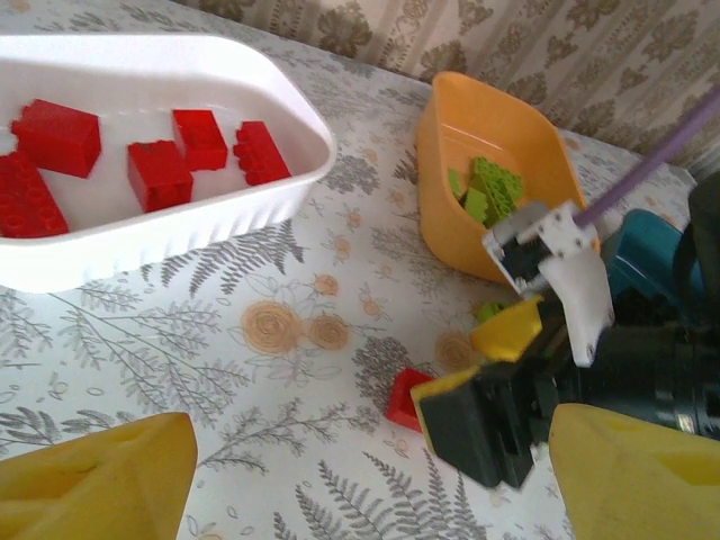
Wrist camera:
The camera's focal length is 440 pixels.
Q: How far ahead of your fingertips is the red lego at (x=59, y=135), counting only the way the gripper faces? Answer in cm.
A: 21.6 centimetres
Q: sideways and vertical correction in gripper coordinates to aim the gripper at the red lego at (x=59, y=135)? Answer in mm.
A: 197 millimetres to the left, 29 millimetres up
